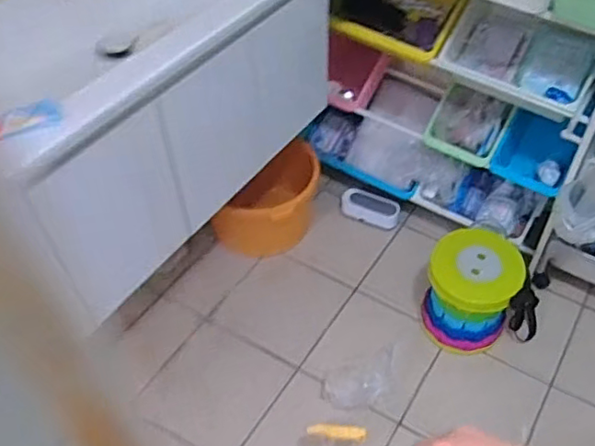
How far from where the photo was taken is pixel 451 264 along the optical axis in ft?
4.88

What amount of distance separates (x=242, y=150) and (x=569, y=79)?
2.709ft

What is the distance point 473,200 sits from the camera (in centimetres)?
179.8

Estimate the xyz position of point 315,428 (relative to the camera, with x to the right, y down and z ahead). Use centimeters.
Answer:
(4.3, 47.6, 137.3)

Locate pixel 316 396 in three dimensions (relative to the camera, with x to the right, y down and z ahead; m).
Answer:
(0.051, 0.447, 1.526)

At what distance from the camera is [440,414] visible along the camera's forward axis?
1507 mm

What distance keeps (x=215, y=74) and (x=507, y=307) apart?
2.914ft

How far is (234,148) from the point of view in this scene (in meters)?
1.40

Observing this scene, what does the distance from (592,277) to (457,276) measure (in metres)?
0.48

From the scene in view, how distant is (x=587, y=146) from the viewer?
138.8 cm

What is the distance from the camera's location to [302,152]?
1827 millimetres

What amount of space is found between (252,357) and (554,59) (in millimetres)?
1107

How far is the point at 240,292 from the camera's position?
1.80 metres

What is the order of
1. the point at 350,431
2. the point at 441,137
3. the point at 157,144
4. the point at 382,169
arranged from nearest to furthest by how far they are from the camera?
1. the point at 157,144
2. the point at 350,431
3. the point at 441,137
4. the point at 382,169

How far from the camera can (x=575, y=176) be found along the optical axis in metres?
1.43

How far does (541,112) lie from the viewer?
4.849 feet

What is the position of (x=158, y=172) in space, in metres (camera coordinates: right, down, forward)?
(-0.255, -0.092, 1.184)

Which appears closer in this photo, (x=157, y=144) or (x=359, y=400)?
(x=157, y=144)

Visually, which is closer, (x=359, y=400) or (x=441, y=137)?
(x=359, y=400)

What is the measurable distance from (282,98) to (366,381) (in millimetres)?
742

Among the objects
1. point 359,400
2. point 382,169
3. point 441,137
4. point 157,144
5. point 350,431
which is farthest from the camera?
point 382,169

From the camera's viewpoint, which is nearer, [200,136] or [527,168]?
[200,136]

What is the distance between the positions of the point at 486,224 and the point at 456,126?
1.060ft
